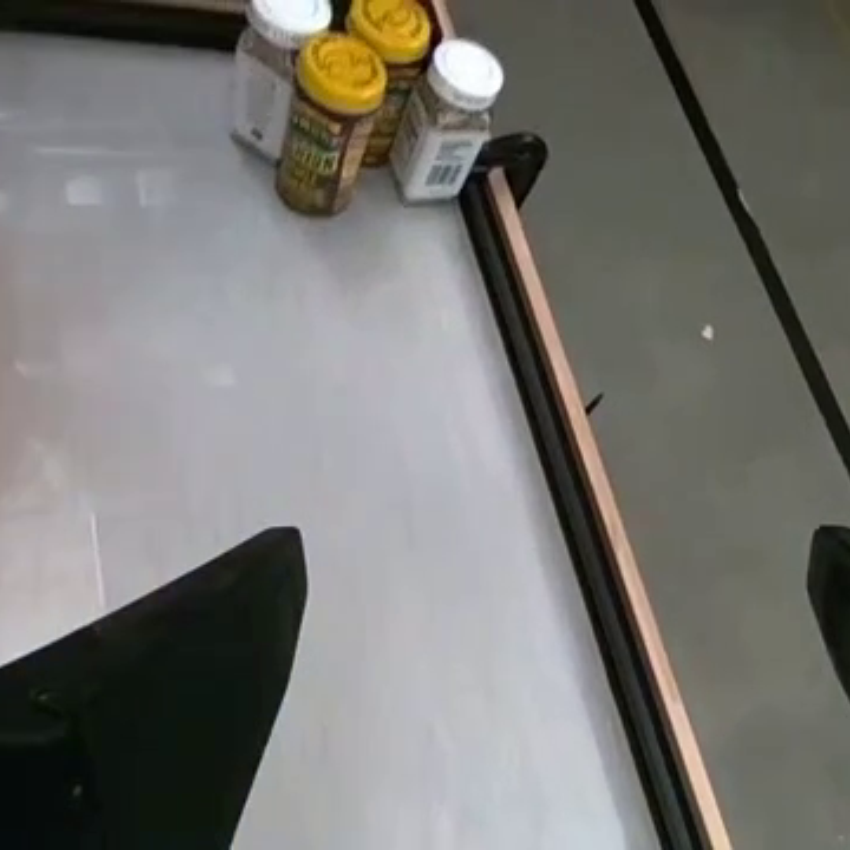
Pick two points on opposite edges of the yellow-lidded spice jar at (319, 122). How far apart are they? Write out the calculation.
Real size ≈ 4.4 cm
Endpoints: (292, 117), (368, 132)
Size in pixels = √((368 - 292)² + (132 - 117)²) = 77 px
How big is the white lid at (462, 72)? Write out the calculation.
Real size ≈ 4.4 cm
Endpoints: (432, 57), (499, 91)
Size in pixels = √((499 - 432)² + (91 - 57)²) = 75 px
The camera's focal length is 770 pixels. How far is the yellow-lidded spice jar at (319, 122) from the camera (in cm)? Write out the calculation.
Distance = focal length · real size / size in pixels = 770 · 4.4 / 77 = 44.0 cm
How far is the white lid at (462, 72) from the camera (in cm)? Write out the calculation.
Distance = focal length · real size / size in pixels = 770 · 4.4 / 75 = 45.2 cm
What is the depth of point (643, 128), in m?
2.044
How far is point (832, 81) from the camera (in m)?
2.519
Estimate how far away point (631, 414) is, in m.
1.614
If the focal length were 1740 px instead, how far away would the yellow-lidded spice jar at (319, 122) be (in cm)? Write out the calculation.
Distance = focal length · real size / size in pixels = 1740 · 4.4 / 77 = 99.4 cm
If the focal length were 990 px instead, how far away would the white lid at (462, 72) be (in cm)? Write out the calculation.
Distance = focal length · real size / size in pixels = 990 · 4.4 / 75 = 58.1 cm
